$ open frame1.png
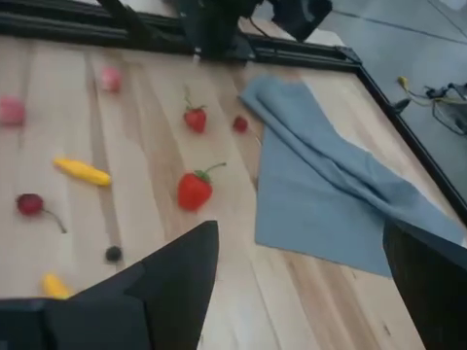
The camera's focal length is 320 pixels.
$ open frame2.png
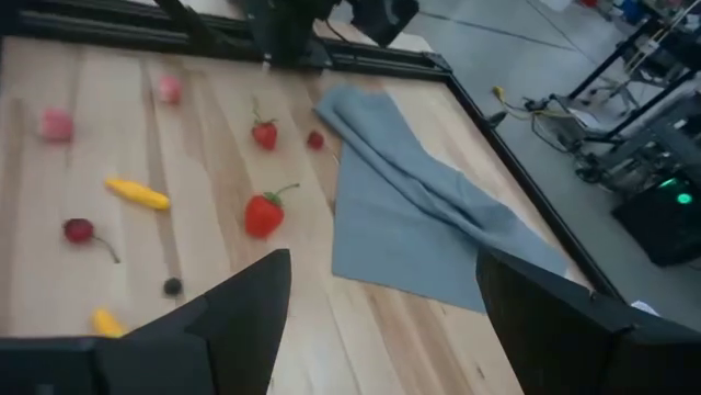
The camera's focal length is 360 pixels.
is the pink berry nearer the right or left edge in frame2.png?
left
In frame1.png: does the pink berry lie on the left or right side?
left
